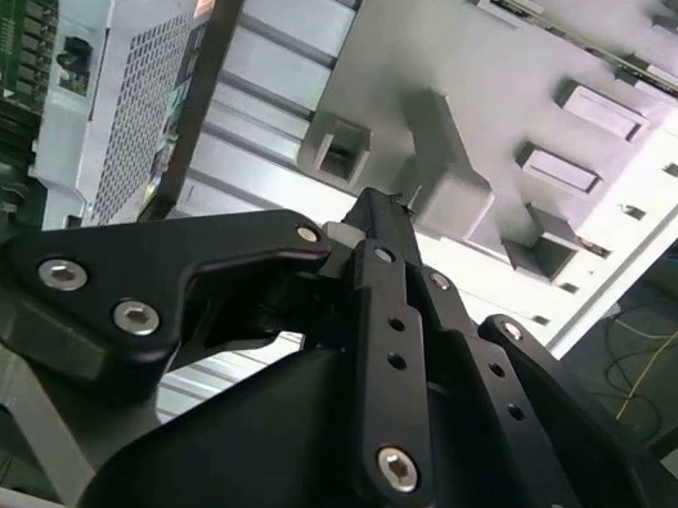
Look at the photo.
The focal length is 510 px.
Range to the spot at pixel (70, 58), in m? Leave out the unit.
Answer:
0.176
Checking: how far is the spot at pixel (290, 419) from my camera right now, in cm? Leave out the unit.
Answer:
7.4
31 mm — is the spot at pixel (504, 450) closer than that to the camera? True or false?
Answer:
false
